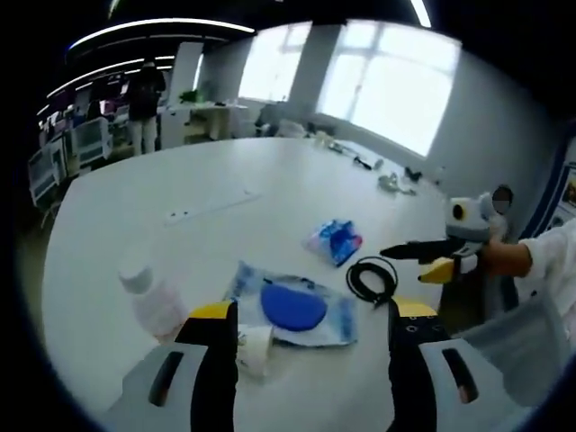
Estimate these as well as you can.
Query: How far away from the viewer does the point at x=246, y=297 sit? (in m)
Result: 0.274 m.
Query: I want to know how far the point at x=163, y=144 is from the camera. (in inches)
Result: 80.5 in.
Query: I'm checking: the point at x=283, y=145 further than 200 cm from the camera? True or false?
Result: False.
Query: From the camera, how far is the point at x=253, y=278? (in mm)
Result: 305 mm.
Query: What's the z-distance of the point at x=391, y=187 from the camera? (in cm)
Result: 91.8 cm.
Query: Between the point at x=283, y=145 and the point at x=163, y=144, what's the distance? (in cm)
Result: 231.3 cm.
